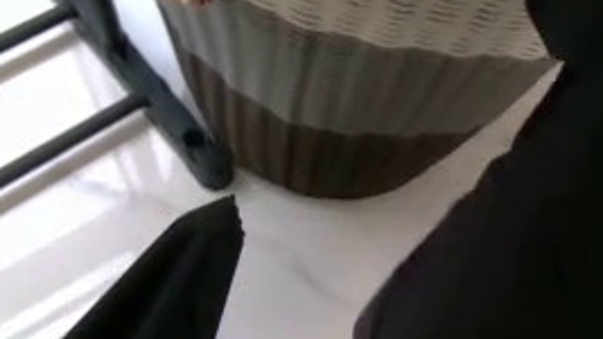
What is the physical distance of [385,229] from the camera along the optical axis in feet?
2.91

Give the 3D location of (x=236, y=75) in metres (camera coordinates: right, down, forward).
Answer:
(-0.058, -0.087, 0.730)

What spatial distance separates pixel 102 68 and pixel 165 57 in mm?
75

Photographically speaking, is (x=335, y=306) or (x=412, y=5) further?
(x=335, y=306)

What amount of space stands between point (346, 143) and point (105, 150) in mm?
298

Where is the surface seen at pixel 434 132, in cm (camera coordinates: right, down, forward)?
(13.9, -3.9, 76.3)

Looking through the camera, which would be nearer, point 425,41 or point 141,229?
point 425,41

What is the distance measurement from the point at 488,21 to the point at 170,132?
439 mm

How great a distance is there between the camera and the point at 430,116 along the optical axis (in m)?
0.73

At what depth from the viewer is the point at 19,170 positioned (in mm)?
880

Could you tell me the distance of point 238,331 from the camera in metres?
0.82

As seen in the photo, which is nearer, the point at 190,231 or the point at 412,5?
the point at 190,231

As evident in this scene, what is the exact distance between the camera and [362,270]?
2.830ft

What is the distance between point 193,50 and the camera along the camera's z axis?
757 mm

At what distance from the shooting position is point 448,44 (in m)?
0.61

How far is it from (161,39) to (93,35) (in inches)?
2.95

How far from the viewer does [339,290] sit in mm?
850

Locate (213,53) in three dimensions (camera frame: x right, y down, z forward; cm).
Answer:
(-7.7, -10.6, 72.2)

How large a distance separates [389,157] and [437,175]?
140 mm

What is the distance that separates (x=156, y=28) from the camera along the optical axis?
3.135ft

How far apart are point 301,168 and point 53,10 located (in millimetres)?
358

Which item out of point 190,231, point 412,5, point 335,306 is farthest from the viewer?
point 335,306

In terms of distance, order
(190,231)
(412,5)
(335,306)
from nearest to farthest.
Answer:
(190,231)
(412,5)
(335,306)
